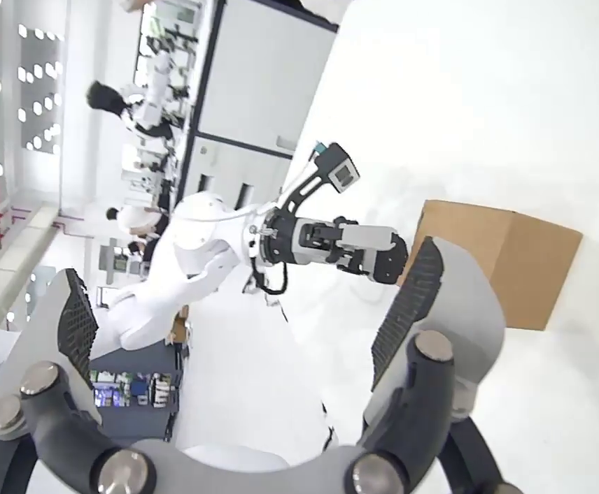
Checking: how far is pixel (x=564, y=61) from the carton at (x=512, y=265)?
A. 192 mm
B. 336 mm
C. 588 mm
A.
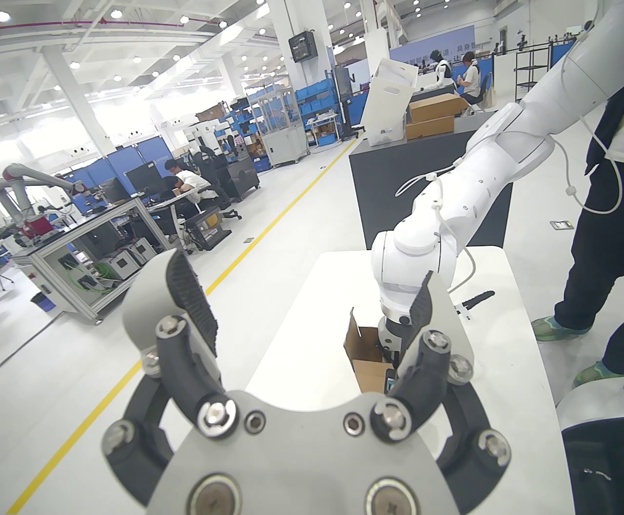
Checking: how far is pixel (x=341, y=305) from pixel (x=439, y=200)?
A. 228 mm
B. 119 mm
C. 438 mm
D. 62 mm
C.
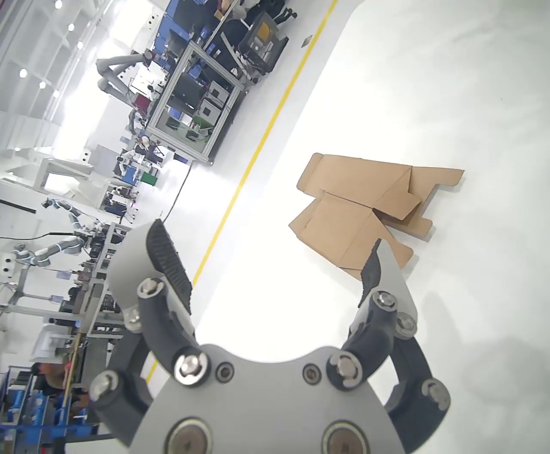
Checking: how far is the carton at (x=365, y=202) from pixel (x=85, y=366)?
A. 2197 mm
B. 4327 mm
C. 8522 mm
B.
